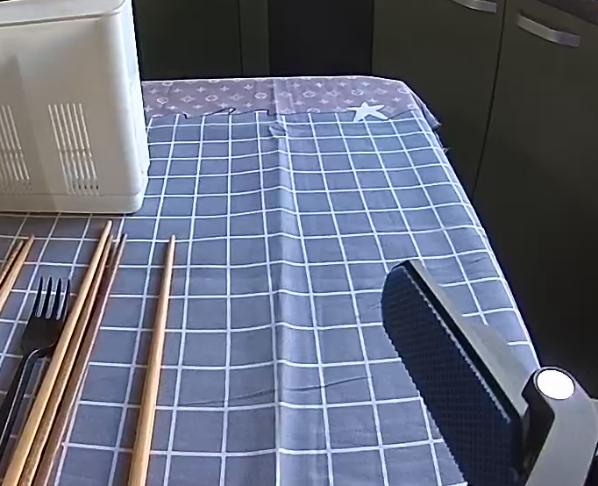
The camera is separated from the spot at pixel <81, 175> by 36.5 cm.
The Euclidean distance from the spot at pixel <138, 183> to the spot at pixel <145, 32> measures 165.9 cm.
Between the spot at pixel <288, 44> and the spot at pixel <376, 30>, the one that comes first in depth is the spot at pixel <376, 30>.
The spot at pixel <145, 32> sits 181.0 cm from the camera.
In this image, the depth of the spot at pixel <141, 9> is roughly 174.5 cm.
